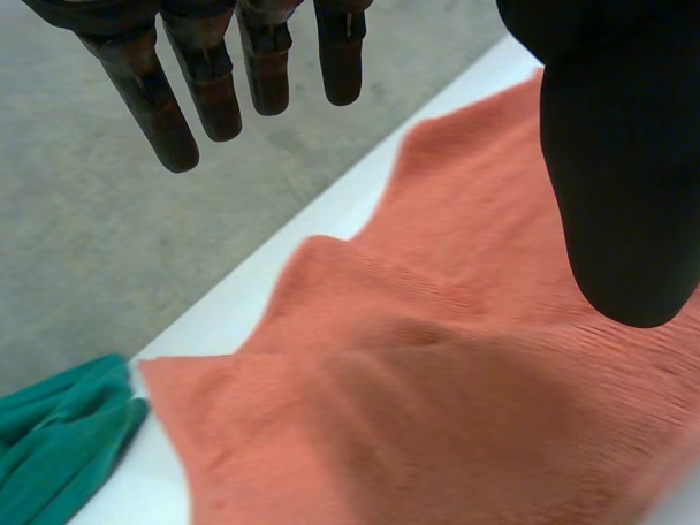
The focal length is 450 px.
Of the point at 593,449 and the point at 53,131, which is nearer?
the point at 593,449

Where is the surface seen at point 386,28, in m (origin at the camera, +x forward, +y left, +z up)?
(0.743, -0.060, 0.386)

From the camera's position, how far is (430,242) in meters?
0.38

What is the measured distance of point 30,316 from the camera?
0.61 m

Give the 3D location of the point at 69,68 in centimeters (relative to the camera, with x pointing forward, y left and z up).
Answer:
(57.8, 35.9, 24.9)

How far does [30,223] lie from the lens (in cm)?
58.9

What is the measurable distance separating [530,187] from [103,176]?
546 millimetres

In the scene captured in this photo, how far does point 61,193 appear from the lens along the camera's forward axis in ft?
1.96

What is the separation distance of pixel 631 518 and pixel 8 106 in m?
0.72

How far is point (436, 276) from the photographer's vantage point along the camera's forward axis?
0.34m

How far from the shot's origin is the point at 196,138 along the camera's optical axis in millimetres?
652

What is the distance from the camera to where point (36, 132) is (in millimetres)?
575

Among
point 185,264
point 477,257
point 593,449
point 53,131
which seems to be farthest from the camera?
point 185,264

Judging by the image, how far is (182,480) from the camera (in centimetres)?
33.3

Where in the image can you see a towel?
(466,413)

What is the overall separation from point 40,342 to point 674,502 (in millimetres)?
710

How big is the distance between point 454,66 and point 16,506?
84.5 cm

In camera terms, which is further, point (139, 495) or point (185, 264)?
point (185, 264)
